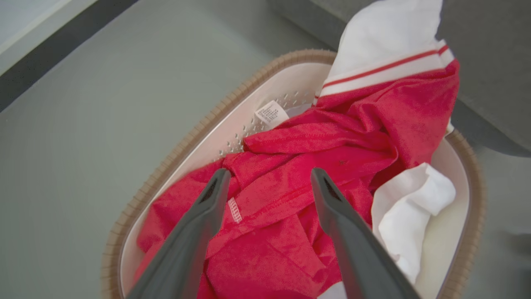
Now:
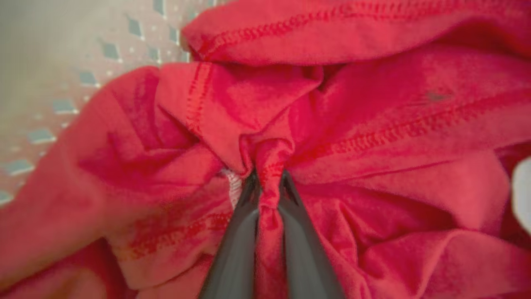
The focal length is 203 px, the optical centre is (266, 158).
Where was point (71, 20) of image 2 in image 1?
[213, 146]
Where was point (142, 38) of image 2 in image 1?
[230, 144]
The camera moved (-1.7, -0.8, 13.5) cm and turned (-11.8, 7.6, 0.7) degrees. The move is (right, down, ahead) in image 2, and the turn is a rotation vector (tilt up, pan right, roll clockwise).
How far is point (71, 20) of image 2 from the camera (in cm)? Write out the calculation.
Same point in image 1: (213, 146)
Lens distortion: too large to triangulate
Estimated depth ≈ 6.5 cm
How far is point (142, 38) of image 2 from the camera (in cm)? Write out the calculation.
Same point in image 1: (230, 144)
Lens distortion: small
Corrected for the turn = (230, 144) rotated by (11.8, -7.6, -0.7) degrees = (199, 100)
Parallax in y = 100 - 38 = 62 px
Pixels from centre = 100 - 158 = -58 px
Depth = (focal length · move down - pixels from centre · move ahead) / parallax = (203 · (-0.8) - (-58) · 13.5) / 62 = (-162.4 - (-783)) / 62 = 620.6 / 62 = 10.0 cm
